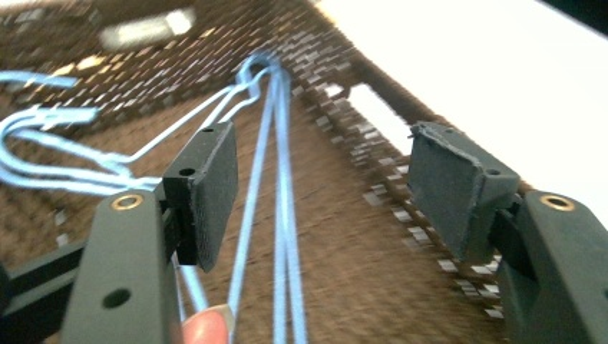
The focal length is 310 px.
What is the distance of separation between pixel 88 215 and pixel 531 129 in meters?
0.48

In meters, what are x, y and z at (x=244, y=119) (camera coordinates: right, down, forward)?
(-0.064, -0.056, 0.335)

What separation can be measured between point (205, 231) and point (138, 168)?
0.790 ft

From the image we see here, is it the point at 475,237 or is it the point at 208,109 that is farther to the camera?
the point at 208,109

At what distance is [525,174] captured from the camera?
33.3cm

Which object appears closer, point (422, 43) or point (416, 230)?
point (416, 230)

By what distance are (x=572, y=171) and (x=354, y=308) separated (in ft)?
0.98

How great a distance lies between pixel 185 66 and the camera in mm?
331

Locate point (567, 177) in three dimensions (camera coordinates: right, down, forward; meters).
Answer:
(0.287, 0.005, 0.336)

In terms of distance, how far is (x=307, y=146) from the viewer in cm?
32.1

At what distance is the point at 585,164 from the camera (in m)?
0.35

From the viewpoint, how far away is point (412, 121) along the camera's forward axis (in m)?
0.23

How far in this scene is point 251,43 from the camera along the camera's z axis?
356mm

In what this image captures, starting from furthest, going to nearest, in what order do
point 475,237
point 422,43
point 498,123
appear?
point 422,43
point 498,123
point 475,237

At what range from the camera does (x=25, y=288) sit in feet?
0.21

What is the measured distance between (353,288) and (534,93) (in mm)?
378

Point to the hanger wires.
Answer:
[283, 215]

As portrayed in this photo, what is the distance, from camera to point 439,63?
0.44m
